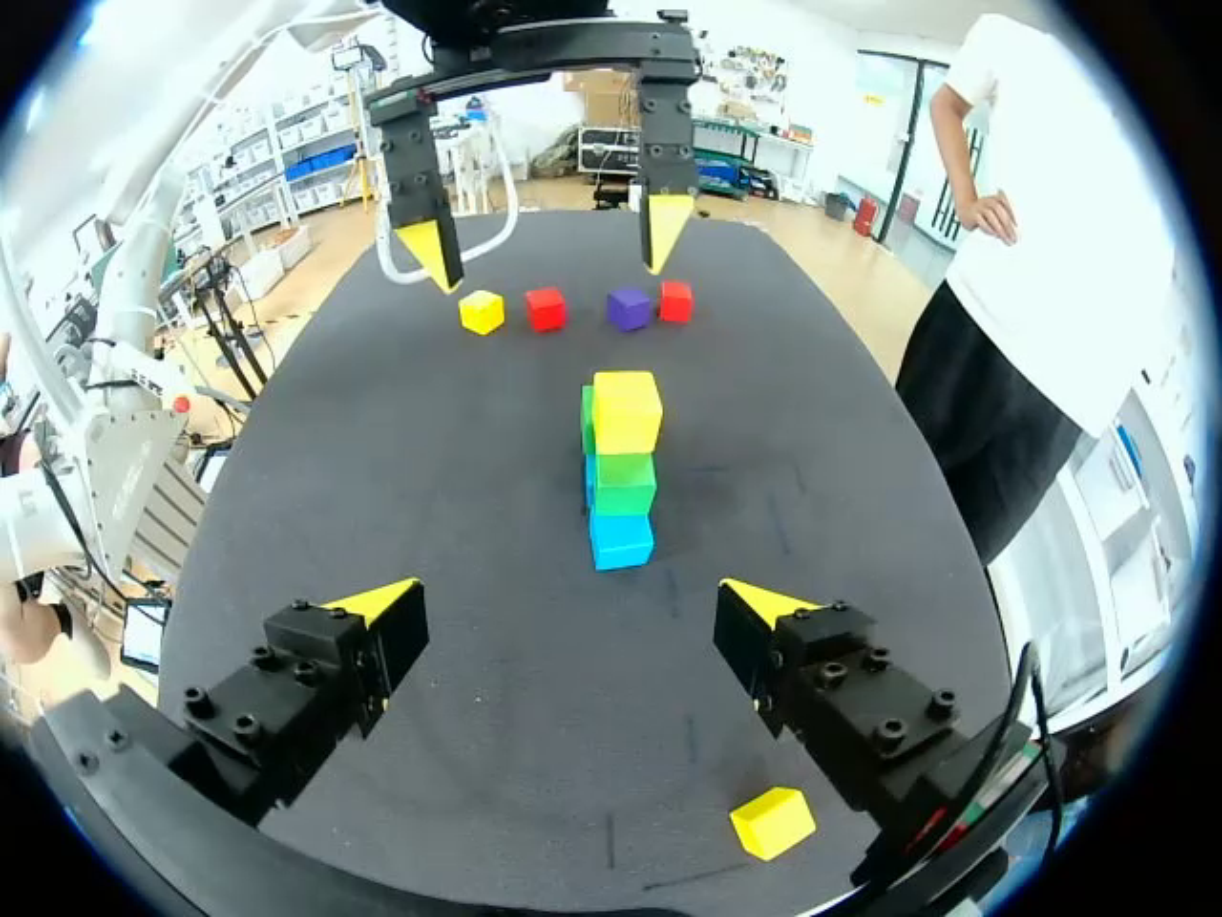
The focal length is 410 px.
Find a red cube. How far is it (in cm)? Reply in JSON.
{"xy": [545, 304], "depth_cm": 35.7}
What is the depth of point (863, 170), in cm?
272.8
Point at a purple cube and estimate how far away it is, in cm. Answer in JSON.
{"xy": [631, 306], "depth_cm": 35.6}
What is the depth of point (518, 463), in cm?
27.7
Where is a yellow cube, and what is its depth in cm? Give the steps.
Pixel: (625, 396)
Edges: (628, 371), (628, 453)
Size in the image = 453 - 371 = 82 px
Physical size ≈ 4.2 cm
Distance = focal length · physical size / size in the image = 410 · 4.2 / 82 = 21.0 cm
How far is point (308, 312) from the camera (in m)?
1.820
